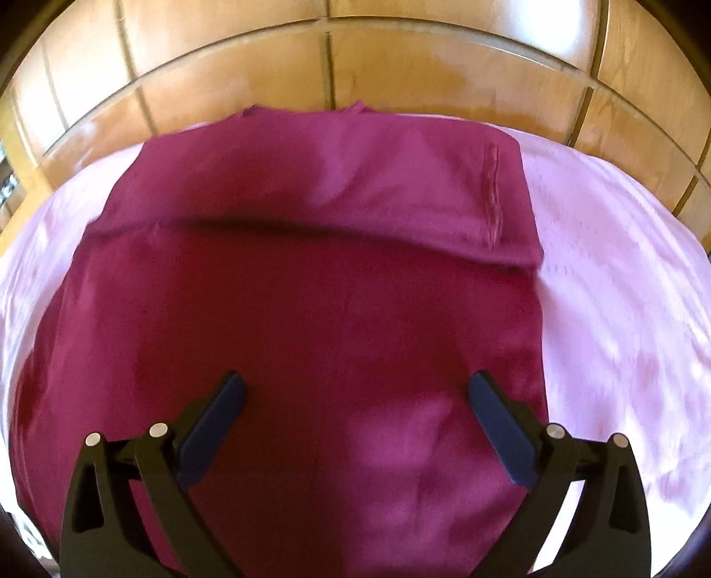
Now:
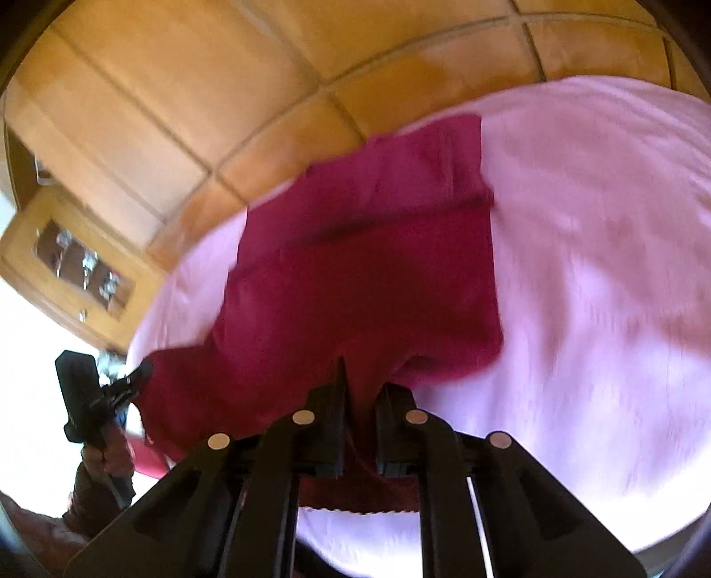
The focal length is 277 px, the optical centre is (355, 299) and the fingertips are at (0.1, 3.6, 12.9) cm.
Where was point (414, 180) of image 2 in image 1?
[425, 187]
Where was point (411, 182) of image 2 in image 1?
[420, 190]
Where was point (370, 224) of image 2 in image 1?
[335, 230]
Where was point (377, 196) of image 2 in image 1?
[356, 190]
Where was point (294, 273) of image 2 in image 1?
[172, 273]
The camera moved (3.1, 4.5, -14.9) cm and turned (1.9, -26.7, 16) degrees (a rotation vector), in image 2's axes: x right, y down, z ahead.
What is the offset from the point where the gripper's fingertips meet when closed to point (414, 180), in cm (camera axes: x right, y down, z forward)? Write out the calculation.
Same point in image 1: (425, 187)
Lens distortion: small
Corrected for the turn = (425, 187) rotated by (-1.9, 26.7, -16) degrees = (544, 134)
Disparity in x = 544 − 414 = 130 px
Pixels from centre = 544 − 355 = 189 px
Depth = (focal length × move right − pixels from centre × move ahead) / disparity = (277 × 3.1 − 189 × (-14.9)) / 130 = (858.7 − (-2816.1)) / 130 = 3674.8 / 130 = 28.3 cm
Right of the camera ≈ 6.5 cm
Down from the camera ≈ -13.2 cm
Offset = (right, down, depth) − fingertips = (6.5, -13.2, 28.3) − (0.1, 3.6, 12.9) = (6.4, -16.8, 15.4) cm
Is that point where the fingertips would close? no
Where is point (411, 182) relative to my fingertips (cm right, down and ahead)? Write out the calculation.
Same point in image 1: (420, 190)
Lens distortion: small
Corrected for the turn = (420, 190) rotated by (-1.9, 26.7, -16) degrees = (538, 140)
Disparity in x = 538 − 411 = 127 px
Pixels from centre = 538 − 355 = 183 px
Depth = (focal length × move right − pixels from centre × move ahead) / disparity = (277 × 3.1 − 183 × (-14.9)) / 127 = (858.7 − (-2726.7)) / 127 = 3585.4 / 127 = 28.2 cm
Right of the camera ≈ 6.2 cm
Down from the camera ≈ -12.9 cm
Offset = (right, down, depth) − fingertips = (6.2, -12.9, 28.2) − (0.1, 3.6, 12.9) = (6.1, -16.5, 15.3) cm
Is that point where the fingertips would close? no
